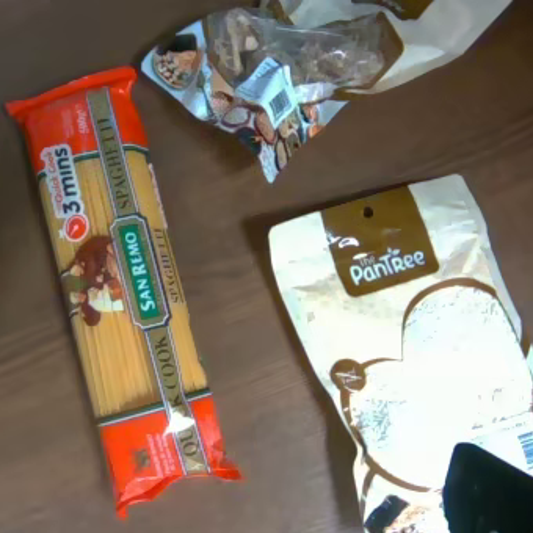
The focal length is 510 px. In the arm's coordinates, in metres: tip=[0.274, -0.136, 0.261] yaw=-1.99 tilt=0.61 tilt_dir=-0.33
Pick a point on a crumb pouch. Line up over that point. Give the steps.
Crumb pouch: at (436, 345)
Going straight down, the gripper lands at: (222, 398)
Gap right in the image: about 0.145 m
Gap up in the image: about 0.036 m
Image right, in the arm's axes = (cos(yaw), sin(yaw)) = (cos(-1.99), sin(-1.99)) = (-0.407, -0.913)
Image up, in the arm's axes = (-sin(yaw), cos(yaw)) = (0.913, -0.407)
Move = gap right * image right + gap up * image up = 0.145 * (-0.407, -0.913) + 0.036 * (0.913, -0.407) = (-0.026, -0.147) m
Goal = tip + move = (0.274, -0.136) + (-0.026, -0.147) = (0.248, -0.283) m
Length of the move = sqrt((-0.026)^2 + (-0.147)^2) = 0.149 m
Lined up already (within 0.02 m)? 0.149 >= 0.02, so no
